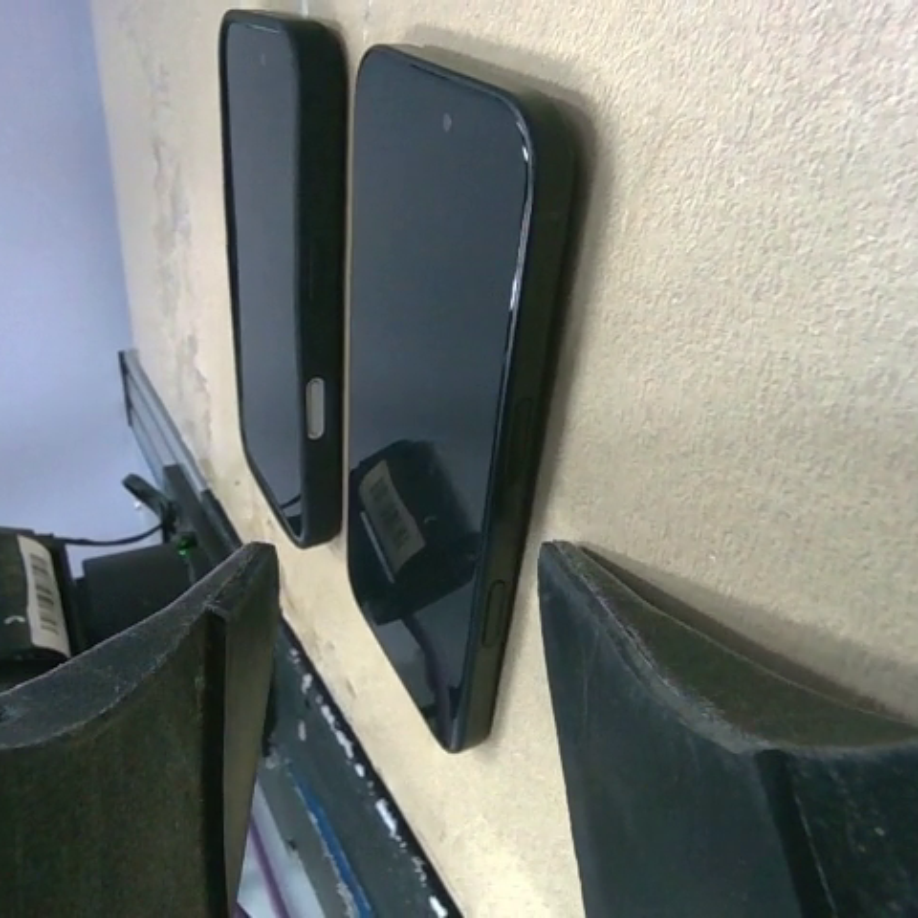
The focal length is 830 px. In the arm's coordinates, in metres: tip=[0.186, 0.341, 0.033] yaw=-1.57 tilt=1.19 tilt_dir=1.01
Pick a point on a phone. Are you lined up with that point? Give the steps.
Phone: at (461, 138)
Spot straight below the gripper: (495, 538)
Gap right in the image ~ -0.010 m
Gap up in the image ~ 0.070 m
Image right, in the arm's axes = (cos(yaw), sin(yaw)) = (cos(-1.57), sin(-1.57)) = (0.001, -1.000)
Image up, in the arm's axes = (-sin(yaw), cos(yaw)) = (1.000, 0.001)
Move = gap right * image right + gap up * image up = -0.010 * (0.001, -1.000) + 0.070 * (1.000, 0.001) = (0.070, 0.010) m
New position = tip + move = (0.186, 0.341) + (0.070, 0.010) = (0.256, 0.351) m
Length of the move = sqrt(0.070**2 + 0.010**2) = 0.071 m
Lined up (within 0.02 m)? 0.071 >= 0.02, so no
